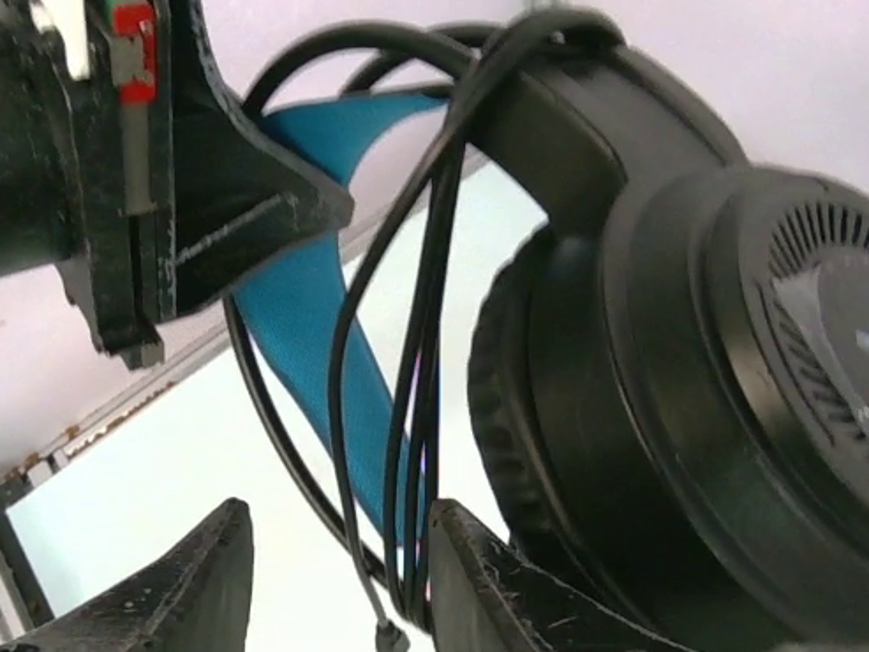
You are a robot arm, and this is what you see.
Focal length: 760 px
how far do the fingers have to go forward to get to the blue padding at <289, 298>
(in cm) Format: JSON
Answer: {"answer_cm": 10.9}
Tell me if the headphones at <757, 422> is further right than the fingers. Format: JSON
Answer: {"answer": true}
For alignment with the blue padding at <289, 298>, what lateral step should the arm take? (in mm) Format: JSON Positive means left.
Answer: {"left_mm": 16}
